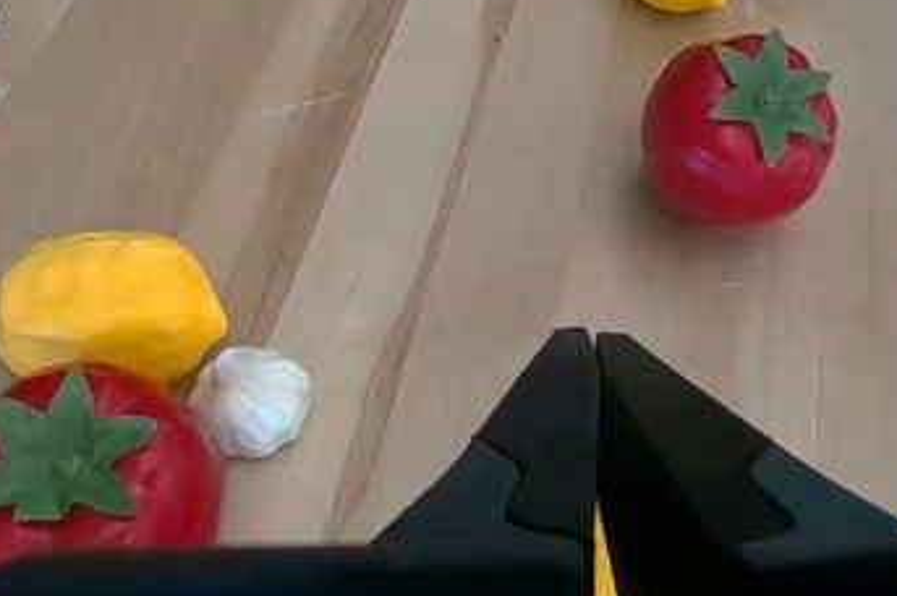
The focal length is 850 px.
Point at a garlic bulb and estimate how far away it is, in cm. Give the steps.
Position in the image: (254, 380)
Opposite edges: (224, 351), (285, 442)
Span in the image = √((285 − 224)² + (442 − 351)²) = 110 px
True span ≈ 3.4 cm
Distance = focal length × true span ÷ span in the image = 850 × 3.4 ÷ 110 = 26.3 cm
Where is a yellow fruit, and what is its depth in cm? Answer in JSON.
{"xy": [103, 299], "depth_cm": 24.7}
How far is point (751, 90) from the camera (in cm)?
28.0
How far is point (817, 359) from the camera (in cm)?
29.8
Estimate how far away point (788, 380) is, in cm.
29.3
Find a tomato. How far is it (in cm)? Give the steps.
Position in the image: (741, 113)
Opposite edges: (642, 151), (834, 112)
Span in the image = √((834 − 642)² + (151 − 112)²) = 196 px
True span ≈ 6.7 cm
Distance = focal length × true span ÷ span in the image = 850 × 6.7 ÷ 196 = 29.1 cm
